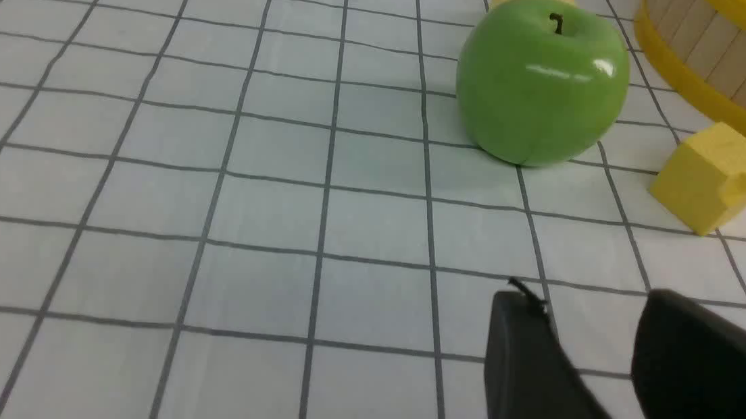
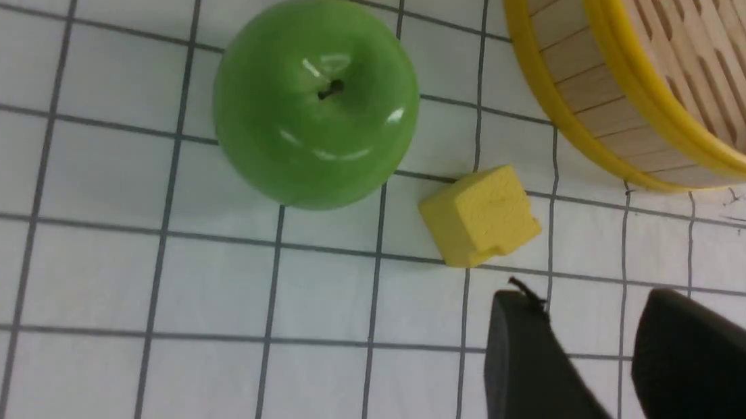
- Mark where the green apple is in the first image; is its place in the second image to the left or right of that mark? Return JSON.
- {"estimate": "left"}
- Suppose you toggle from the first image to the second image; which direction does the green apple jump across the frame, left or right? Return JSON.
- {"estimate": "left"}
